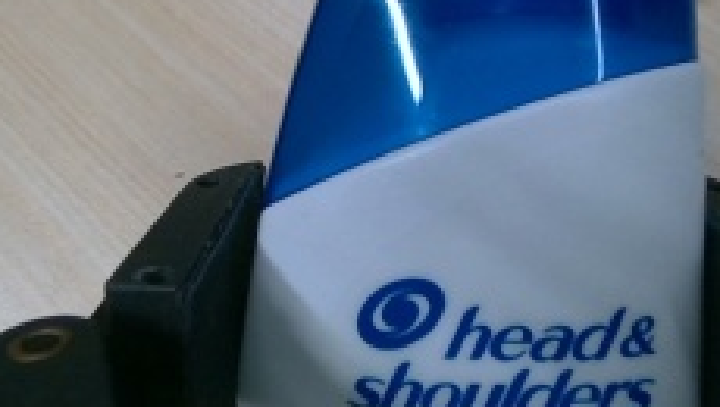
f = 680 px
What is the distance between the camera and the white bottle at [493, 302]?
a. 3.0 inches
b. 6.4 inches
a
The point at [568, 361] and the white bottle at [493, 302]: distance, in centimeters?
1.1 centimeters.
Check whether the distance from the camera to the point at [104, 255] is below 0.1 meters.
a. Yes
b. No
b
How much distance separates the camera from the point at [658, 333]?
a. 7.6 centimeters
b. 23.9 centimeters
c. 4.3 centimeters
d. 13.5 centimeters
a
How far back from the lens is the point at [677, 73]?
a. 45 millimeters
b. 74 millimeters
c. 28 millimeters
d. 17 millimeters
b
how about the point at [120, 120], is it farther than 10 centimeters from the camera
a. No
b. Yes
b
